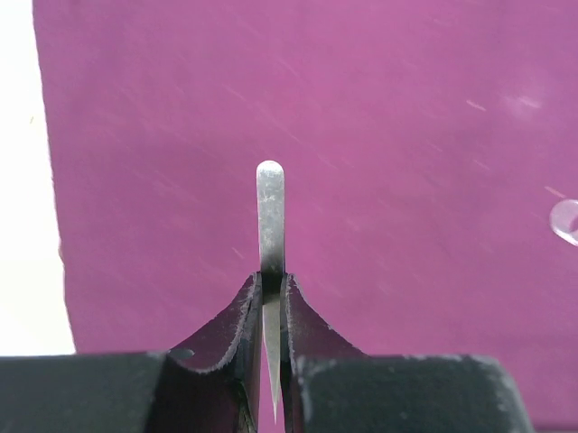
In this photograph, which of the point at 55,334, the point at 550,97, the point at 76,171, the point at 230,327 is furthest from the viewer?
the point at 55,334

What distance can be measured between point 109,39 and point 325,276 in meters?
0.233

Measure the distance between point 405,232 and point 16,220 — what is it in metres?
0.304

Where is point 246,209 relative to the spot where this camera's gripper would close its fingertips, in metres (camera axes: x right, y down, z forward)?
(-0.028, -0.032, 0.116)

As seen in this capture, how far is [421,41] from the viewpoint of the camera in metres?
0.237

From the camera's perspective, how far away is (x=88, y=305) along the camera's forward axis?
28.6 cm

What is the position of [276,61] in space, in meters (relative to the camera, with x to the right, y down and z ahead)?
(-0.013, -0.110, 0.244)

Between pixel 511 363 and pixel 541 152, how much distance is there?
163 millimetres

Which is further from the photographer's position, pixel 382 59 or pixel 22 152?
pixel 22 152

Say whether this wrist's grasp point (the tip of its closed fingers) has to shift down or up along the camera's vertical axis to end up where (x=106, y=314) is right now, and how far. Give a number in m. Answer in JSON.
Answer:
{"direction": "down", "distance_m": 0.053}

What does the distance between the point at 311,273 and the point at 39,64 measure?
0.253m

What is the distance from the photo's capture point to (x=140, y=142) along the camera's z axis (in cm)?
25.9

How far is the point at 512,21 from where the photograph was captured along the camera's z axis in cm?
23.1

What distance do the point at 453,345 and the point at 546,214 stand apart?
12.0cm

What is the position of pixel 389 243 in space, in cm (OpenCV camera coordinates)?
(7.1, 1.8, 26.2)

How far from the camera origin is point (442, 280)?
26.5 centimetres

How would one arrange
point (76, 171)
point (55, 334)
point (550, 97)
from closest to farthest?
point (550, 97), point (76, 171), point (55, 334)

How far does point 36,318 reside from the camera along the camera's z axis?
291 millimetres

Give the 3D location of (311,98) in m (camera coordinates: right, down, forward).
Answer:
(0.011, -0.085, 0.247)

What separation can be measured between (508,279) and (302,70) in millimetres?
215

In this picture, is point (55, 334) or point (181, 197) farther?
point (55, 334)

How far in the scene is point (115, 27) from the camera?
246 mm

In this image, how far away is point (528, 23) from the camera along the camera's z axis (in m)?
0.231

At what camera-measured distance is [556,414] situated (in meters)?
0.280

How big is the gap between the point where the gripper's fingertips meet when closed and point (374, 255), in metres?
0.135

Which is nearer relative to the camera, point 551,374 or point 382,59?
point 382,59

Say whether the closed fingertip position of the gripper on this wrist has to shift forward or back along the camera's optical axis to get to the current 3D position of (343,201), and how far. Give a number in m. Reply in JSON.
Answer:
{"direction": "forward", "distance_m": 0.111}
